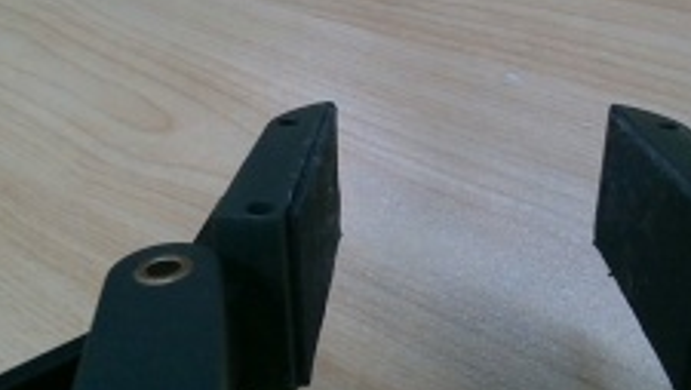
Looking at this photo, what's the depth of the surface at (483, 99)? approx. 16 centimeters
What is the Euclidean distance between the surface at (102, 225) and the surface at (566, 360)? approx. 11 centimeters
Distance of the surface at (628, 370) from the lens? approx. 12 centimeters
